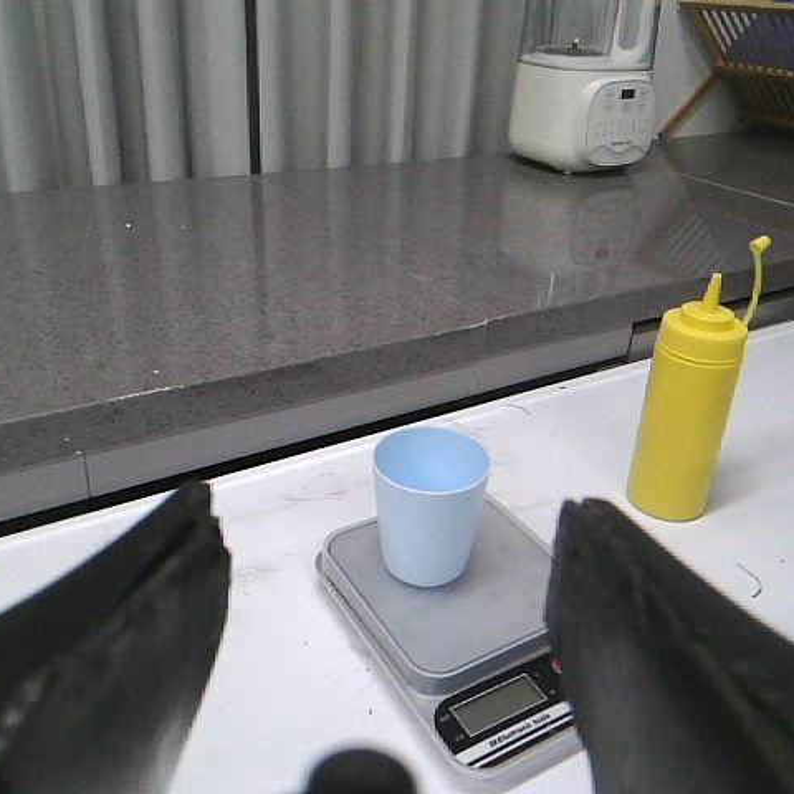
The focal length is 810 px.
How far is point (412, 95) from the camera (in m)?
1.375
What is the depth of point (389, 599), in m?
0.517
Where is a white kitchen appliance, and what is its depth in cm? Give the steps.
Position in the image: (581, 111)
Edge pixels: (515, 82), (652, 87)
Apparent size = sqrt((652 - 515)^2 + (87 - 82)^2) = 137 px
Real size: about 22.0 cm
Distance = focal length * real size / apparent size = 810 * 22.0 / 137 = 130.1 cm
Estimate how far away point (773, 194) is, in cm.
129.2
